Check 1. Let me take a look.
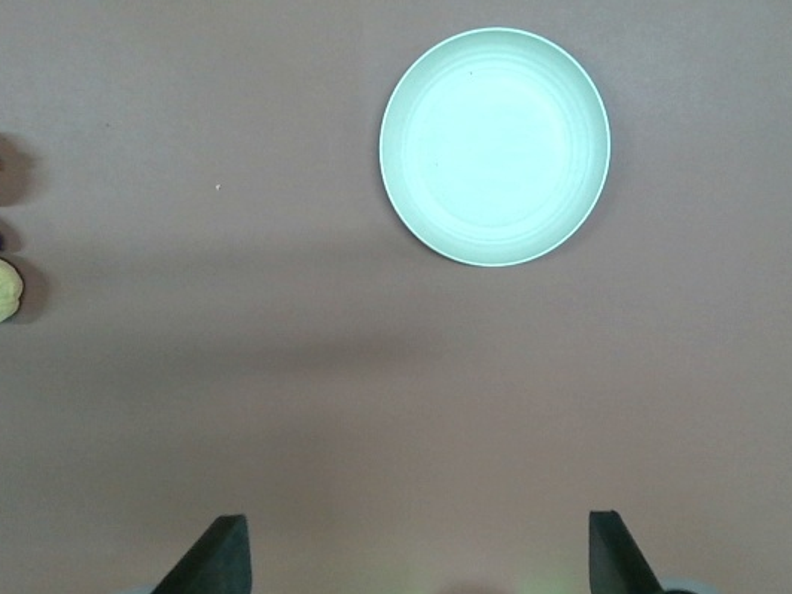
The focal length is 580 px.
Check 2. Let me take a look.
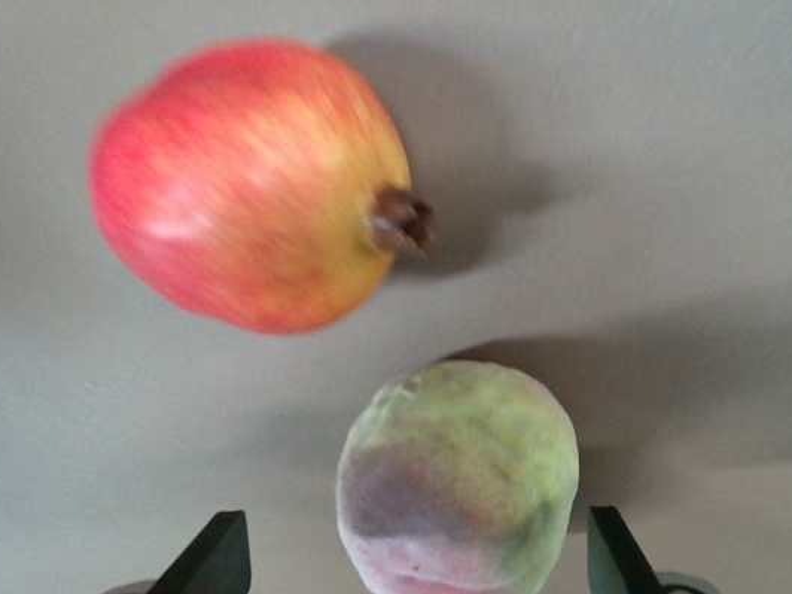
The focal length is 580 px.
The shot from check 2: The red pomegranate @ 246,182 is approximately 7.1 centimeters in width.
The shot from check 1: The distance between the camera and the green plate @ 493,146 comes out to 58.0 centimeters.
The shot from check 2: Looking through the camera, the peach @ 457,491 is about 14.5 centimeters away.
